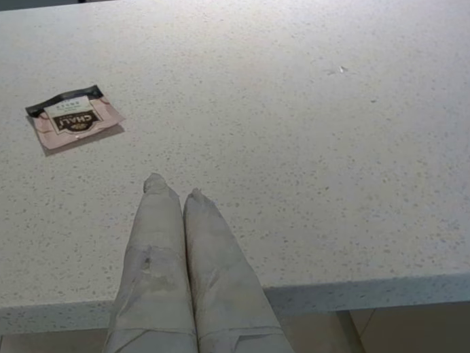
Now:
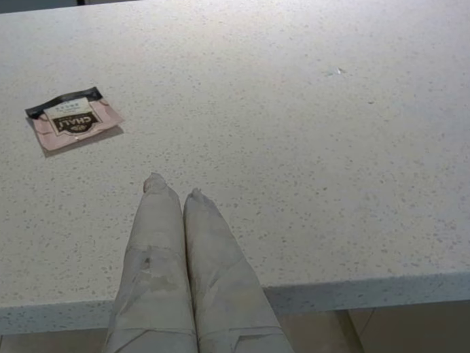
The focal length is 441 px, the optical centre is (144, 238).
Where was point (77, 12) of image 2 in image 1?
[78, 10]
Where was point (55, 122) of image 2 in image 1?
[55, 120]
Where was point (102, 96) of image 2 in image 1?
[102, 95]
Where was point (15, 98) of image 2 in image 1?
[16, 97]
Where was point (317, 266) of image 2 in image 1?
[319, 266]
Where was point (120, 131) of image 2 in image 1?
[121, 130]
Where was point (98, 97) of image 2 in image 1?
[99, 95]
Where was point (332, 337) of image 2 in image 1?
[333, 336]
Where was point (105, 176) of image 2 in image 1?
[106, 175]
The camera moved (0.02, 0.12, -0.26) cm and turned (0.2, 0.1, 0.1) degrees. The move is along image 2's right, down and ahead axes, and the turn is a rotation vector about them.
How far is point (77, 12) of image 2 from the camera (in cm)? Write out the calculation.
Same point in image 1: (78, 10)
Lens distortion: small
With the camera's turn undone = (78, 10) rotated by (-0.2, -0.1, -0.1) degrees = (77, 12)
Parallax in x = 77 - 77 = 0 px, too small to triangulate
Depth ≈ 71.3 cm
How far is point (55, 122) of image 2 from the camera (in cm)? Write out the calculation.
Same point in image 1: (55, 120)
Lens distortion: small
With the camera's turn undone = (55, 120) rotated by (-0.2, -0.1, -0.1) degrees = (54, 122)
Parallax in x = 54 - 55 = -1 px, too small to triangulate
Depth ≈ 48.4 cm
